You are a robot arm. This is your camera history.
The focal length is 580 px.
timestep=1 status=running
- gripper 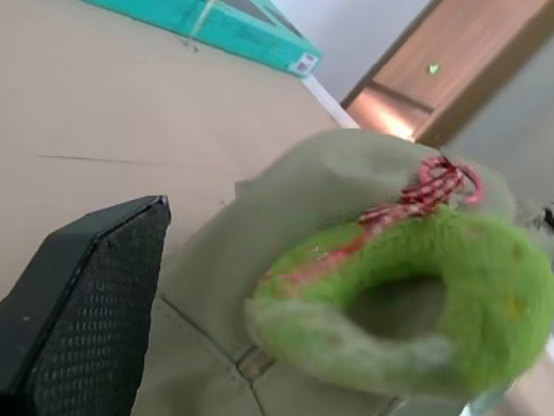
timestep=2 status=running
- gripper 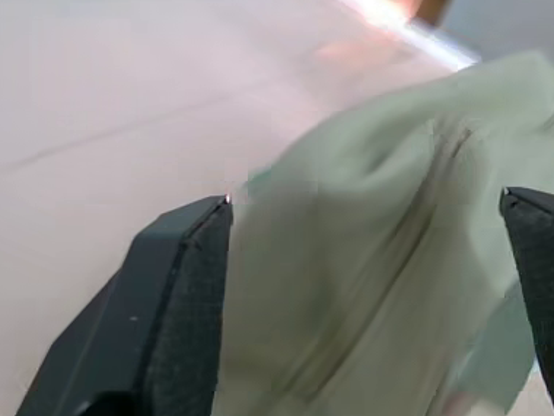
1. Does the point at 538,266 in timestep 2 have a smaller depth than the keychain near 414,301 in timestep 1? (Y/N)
Y
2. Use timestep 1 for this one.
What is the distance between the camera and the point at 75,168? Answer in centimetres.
34.1 cm
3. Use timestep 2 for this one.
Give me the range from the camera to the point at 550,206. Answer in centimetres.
8.7 cm
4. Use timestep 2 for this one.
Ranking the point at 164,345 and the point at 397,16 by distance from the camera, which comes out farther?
the point at 397,16
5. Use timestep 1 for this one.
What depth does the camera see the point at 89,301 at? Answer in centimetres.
7.3 cm
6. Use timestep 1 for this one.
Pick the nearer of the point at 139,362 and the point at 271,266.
the point at 139,362
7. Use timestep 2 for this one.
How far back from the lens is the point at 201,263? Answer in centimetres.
8.1 cm
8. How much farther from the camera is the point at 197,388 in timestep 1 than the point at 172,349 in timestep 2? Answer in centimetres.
12.6 cm
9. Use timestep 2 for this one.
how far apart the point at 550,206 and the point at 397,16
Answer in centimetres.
77.4 cm
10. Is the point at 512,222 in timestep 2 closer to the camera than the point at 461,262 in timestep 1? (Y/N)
Y
